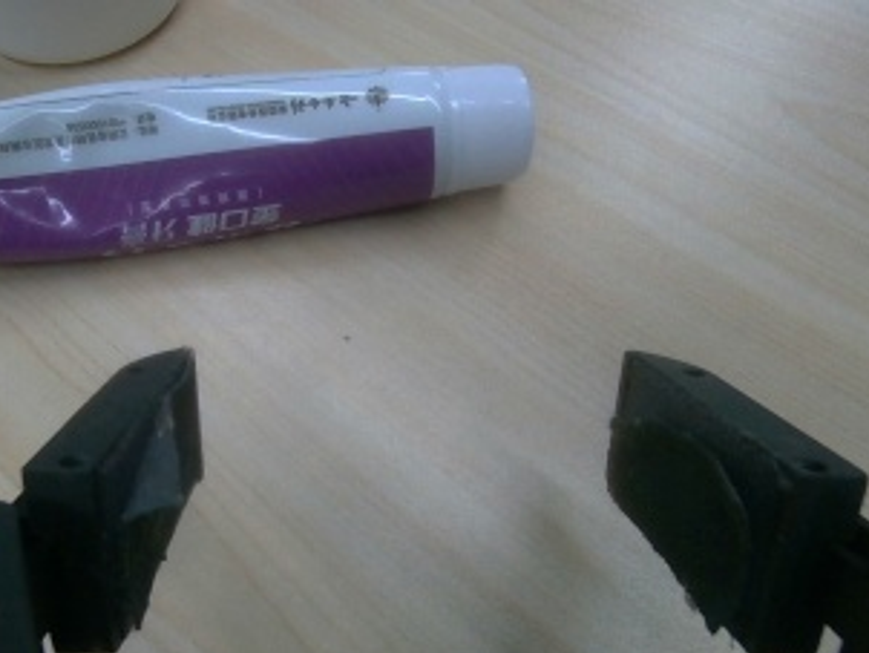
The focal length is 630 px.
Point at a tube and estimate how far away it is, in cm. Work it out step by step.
Pixel: (133, 165)
Opposite edges: (126, 85), (142, 251)
Size in pixels = sqrt((142 - 126)**2 + (251 - 85)**2) = 167 px
Real size ~ 3.7 cm
Distance = focal length * real size / size in pixels = 630 * 3.7 / 167 = 14.0 cm
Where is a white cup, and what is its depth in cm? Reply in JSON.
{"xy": [53, 33], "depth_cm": 18.6}
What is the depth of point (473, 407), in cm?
13.7
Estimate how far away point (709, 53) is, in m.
0.18
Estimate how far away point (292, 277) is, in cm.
15.4
